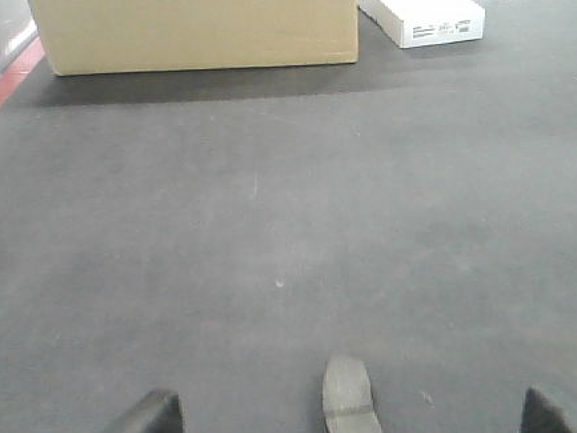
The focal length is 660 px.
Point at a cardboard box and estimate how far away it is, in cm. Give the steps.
Pixel: (101, 23)
Endpoints: (37, 25), (356, 25)
Apparent size = 356 - 37 = 319 px
True size ~ 44.3 cm
Depth = focal length * true size / apparent size = 660 * 44.3 / 319 = 91.7 cm
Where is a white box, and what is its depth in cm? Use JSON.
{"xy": [419, 9], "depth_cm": 104.3}
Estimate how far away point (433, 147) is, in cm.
75.0
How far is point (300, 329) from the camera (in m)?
0.50
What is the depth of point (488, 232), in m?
0.60
